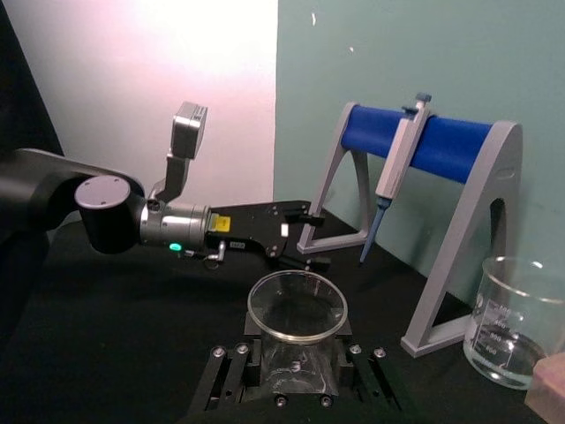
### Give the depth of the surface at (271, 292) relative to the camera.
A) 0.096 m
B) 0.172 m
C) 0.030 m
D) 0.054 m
B)

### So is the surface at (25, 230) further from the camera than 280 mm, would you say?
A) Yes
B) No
A)

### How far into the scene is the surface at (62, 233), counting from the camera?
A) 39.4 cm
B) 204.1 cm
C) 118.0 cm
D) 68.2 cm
D)

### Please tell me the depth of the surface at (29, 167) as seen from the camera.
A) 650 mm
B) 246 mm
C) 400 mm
C)

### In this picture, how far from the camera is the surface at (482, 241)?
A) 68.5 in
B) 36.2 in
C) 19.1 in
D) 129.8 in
C)

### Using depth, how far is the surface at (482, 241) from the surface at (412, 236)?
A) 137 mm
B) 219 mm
A)

